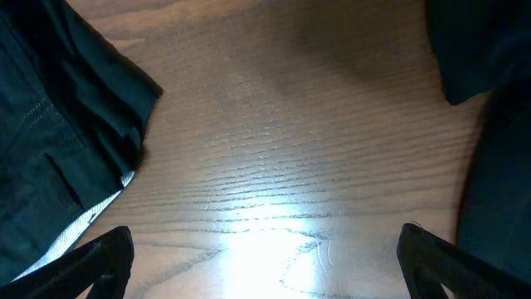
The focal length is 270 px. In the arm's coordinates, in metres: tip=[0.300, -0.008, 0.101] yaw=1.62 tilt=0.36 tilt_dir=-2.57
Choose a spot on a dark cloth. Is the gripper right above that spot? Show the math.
Dark cloth: pixel (78, 95)
Spot straight below the gripper: (291, 177)
Offset right in the picture ~ -0.187 m
Offset up in the picture ~ 0.063 m
Picture right, in the arm's axes = (cos(yaw), sin(yaw)) = (cos(1.62), sin(1.62)) = (-0.049, 0.999)
Picture up, in the arm's axes = (-sin(yaw), cos(yaw)) = (-0.999, -0.049)
Move = offset right * picture right + offset up * picture up = -0.187 * (-0.049, 0.999) + 0.063 * (-0.999, -0.049) = (-0.054, -0.190) m
Goal = tip + move = (0.300, -0.008) + (-0.054, -0.190) = (0.246, -0.198) m
Length of the move = sqrt((-0.054)**2 + (-0.190)**2) = 0.198 m
Lined up (within 0.02 m)? 0.198 >= 0.02, so no
